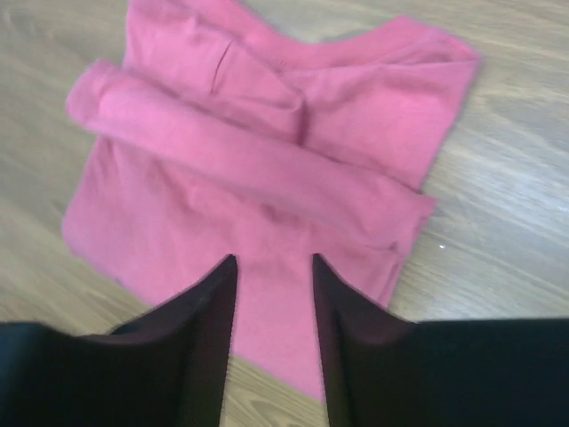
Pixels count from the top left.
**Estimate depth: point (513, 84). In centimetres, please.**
Approximately 19.9 cm.

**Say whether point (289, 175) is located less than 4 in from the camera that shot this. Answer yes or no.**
no

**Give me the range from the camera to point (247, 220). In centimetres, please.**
The depth is 26.5 cm.

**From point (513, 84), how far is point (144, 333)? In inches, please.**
They're about 8.9 in apart.

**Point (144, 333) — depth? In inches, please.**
Depth: 2.8 in.

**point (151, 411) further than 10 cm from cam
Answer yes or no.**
no

